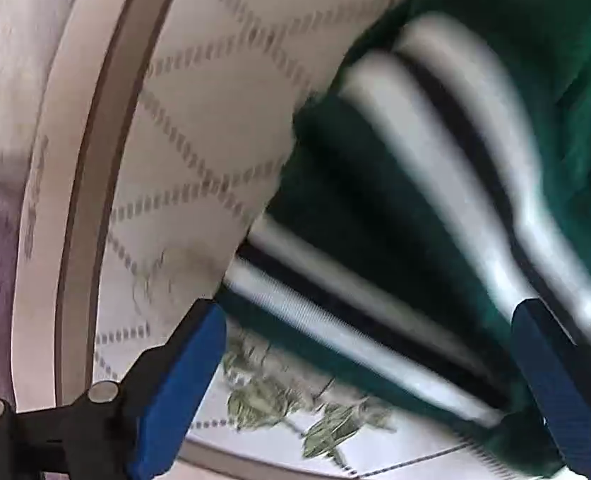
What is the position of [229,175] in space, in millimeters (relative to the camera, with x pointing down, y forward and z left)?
(-27, 187, 29)

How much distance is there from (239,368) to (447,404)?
93mm

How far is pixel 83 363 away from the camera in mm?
204

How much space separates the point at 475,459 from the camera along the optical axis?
0.192 metres

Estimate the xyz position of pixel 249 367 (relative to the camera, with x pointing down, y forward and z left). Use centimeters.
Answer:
(5.7, 18.8, 2.1)

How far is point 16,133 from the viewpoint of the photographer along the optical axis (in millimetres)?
188

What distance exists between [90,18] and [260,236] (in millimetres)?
135

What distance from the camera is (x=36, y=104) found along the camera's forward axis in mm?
184

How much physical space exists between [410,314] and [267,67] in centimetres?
11.9

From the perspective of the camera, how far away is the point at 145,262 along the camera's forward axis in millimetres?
195

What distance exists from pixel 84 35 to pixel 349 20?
12.8 cm

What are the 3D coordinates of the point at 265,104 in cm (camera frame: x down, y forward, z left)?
(-5.7, 18.0, 1.4)

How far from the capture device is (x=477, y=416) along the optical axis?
180 millimetres

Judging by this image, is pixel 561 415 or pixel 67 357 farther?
pixel 67 357

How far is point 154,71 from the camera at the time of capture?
0.588 ft

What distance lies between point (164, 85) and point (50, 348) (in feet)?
0.482

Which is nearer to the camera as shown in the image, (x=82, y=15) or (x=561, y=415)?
(x=561, y=415)

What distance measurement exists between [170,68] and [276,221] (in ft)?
0.279

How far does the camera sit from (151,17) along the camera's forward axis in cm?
17.4

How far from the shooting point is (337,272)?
0.545 ft

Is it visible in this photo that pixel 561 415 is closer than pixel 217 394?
Yes
